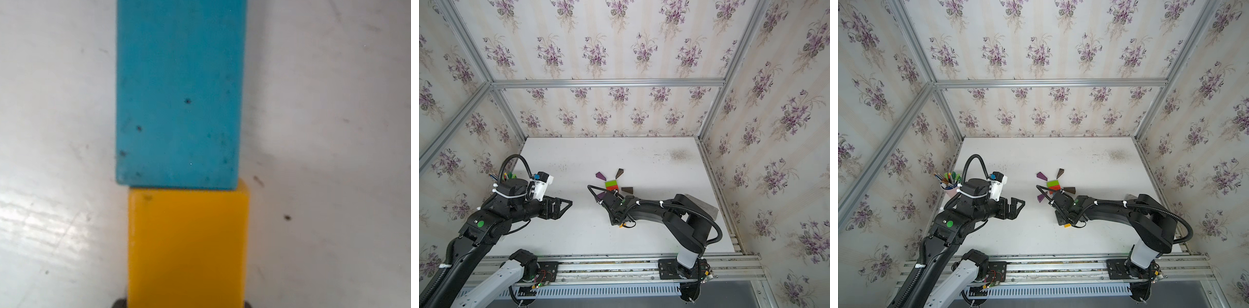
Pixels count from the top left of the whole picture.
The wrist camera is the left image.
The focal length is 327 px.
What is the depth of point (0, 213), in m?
0.093
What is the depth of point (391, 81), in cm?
8.9
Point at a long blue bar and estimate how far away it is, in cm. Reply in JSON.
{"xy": [182, 21], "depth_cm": 7.3}
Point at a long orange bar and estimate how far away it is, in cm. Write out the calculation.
Location: (187, 244)
Opposite edges: (127, 303), (244, 304)
Apparent span = √((244 − 127)² + (304 − 303)²) = 117 px
Physical span ≈ 2.8 cm
Depth = focal length × physical span ÷ apparent span = 327 × 2.8 ÷ 117 = 7.8 cm
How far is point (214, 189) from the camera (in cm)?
7.8
